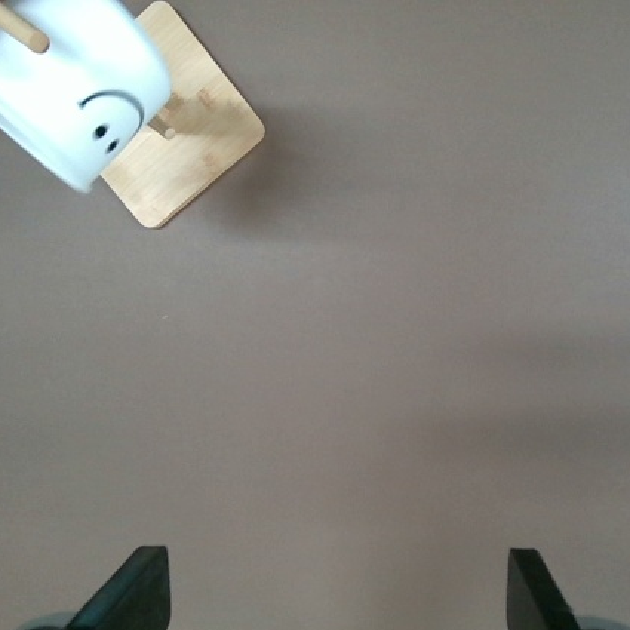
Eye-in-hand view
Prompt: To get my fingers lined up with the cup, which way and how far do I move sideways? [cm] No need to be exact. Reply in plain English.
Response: From here, 15 centimeters left.

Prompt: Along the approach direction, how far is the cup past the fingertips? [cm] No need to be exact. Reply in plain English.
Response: Around 15 centimeters forward.

